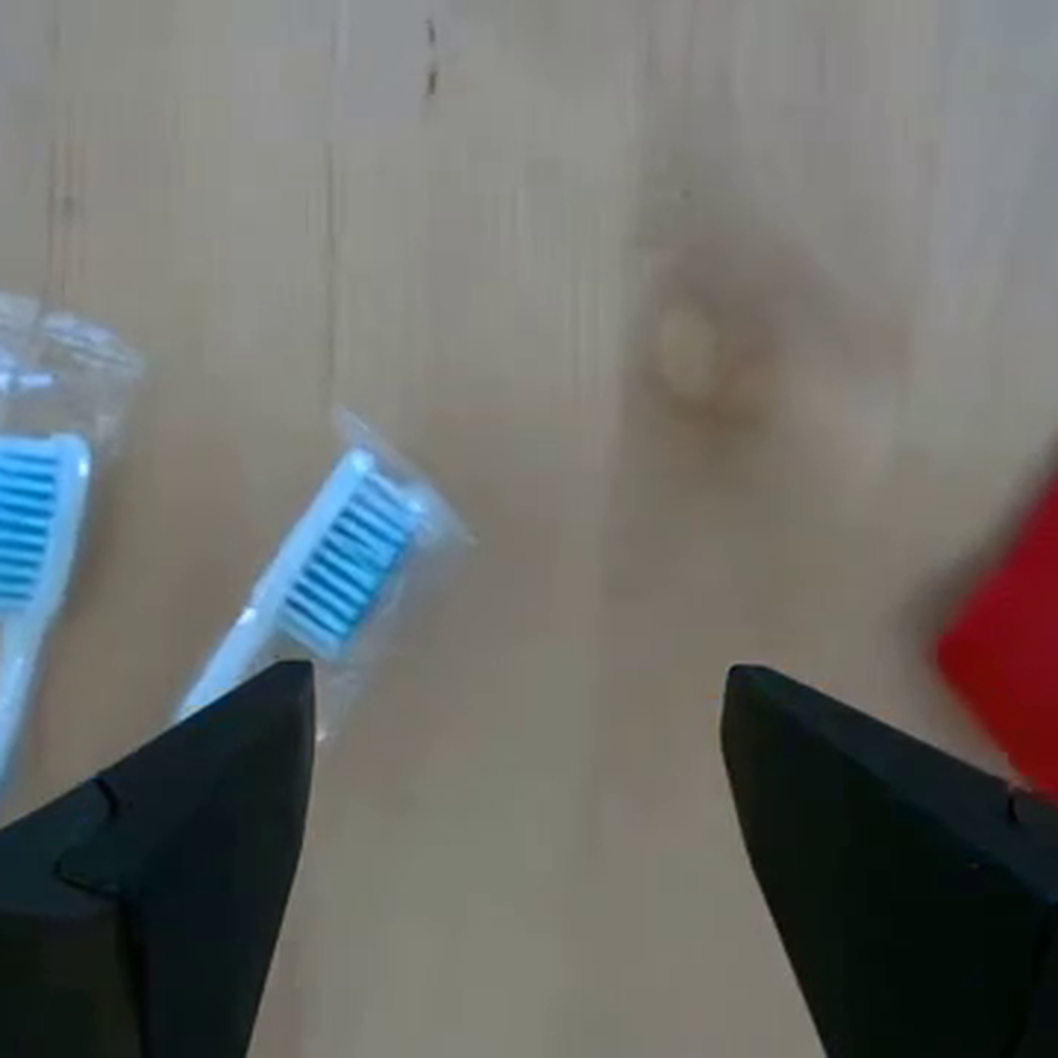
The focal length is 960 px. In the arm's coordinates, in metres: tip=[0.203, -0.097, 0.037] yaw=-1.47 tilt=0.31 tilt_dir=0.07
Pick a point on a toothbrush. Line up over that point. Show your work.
Toothbrush: pixel (333, 568)
Spot straight below the gripper: (488, 641)
Gap right in the picture ≈ -0.025 m
Gap up in the picture ≈ 0.013 m
Picture right, in the arm's axes = (cos(yaw), sin(yaw)) = (cos(-1.47), sin(-1.47)) = (0.101, -0.995)
Picture up, in the arm's axes = (-sin(yaw), cos(yaw)) = (0.995, 0.101)
Move = gap right × picture right + gap up × picture up = -0.025 × (0.101, -0.995) + 0.013 × (0.995, 0.101) = (0.010, 0.026) m
Target = tip + move = (0.203, -0.097) + (0.010, 0.026) = (0.213, -0.071) m
Distance to move = √(0.010² + 0.026²) = 0.028 m
Already lined up (within 0.02 m)? 0.028 ≥ 0.02, so no
